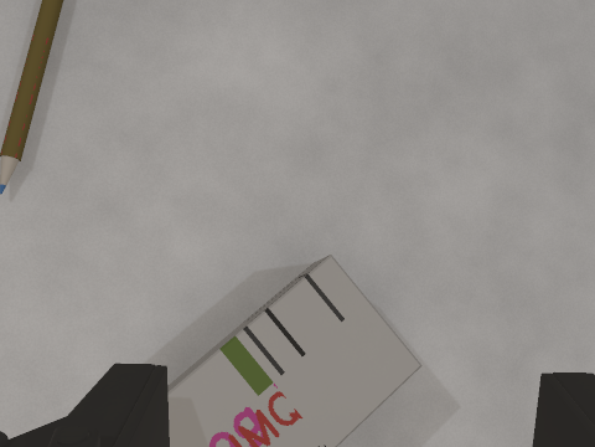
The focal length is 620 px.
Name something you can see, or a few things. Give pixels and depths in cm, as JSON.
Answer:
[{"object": "pen", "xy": [29, 88], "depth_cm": 23.8}, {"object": "box", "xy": [293, 370], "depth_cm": 21.2}]

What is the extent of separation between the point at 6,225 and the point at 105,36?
8.5 centimetres

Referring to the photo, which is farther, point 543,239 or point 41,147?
point 543,239

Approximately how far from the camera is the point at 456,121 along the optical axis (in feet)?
0.903

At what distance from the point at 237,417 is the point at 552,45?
221mm

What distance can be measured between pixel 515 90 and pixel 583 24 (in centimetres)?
5.2

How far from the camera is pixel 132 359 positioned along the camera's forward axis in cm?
23.6

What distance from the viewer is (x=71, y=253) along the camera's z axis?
9.39 inches

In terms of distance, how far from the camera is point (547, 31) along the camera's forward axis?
0.291 meters

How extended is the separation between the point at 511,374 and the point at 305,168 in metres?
0.124

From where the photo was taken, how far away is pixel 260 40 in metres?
0.265

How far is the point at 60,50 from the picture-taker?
0.250m

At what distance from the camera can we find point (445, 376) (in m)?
0.256

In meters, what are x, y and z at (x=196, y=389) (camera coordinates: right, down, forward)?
(-0.034, 0.055, 0.206)

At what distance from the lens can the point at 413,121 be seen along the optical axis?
0.891ft

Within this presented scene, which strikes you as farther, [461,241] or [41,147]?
[461,241]

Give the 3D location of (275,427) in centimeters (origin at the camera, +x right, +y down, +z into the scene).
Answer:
(-0.7, 6.9, 20.8)
